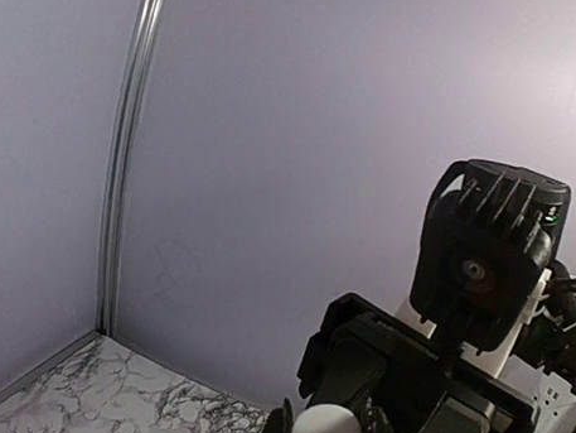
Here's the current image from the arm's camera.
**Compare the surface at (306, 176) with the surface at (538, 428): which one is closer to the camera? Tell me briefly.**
The surface at (538, 428) is nearer the lens.

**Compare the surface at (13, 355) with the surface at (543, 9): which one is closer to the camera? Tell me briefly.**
The surface at (543, 9) is nearer the lens.

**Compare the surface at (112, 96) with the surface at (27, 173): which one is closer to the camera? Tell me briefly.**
The surface at (27, 173) is nearer the lens.

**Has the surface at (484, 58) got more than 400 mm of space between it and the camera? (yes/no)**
yes

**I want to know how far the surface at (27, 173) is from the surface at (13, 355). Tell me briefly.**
Around 322 mm, point to point.

